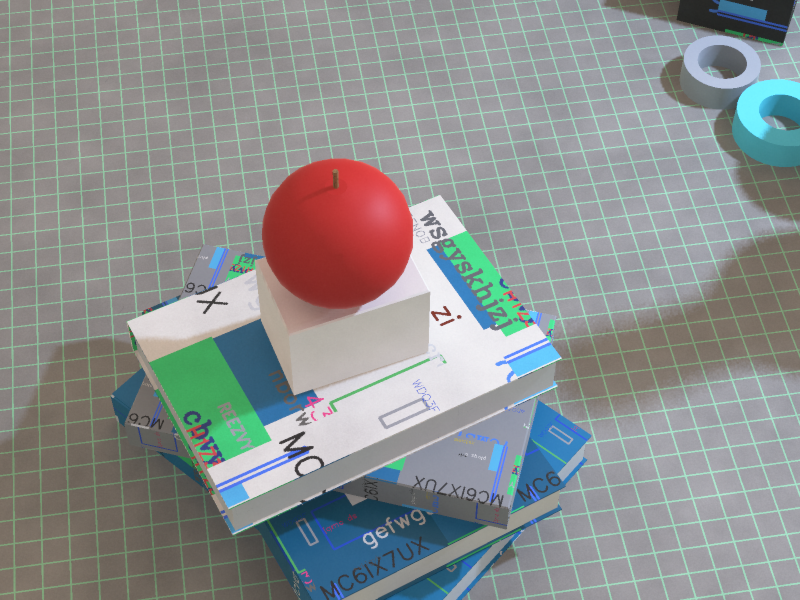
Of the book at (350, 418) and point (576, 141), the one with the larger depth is point (576, 141).
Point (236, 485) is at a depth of 734 mm.
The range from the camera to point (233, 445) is 748 mm.
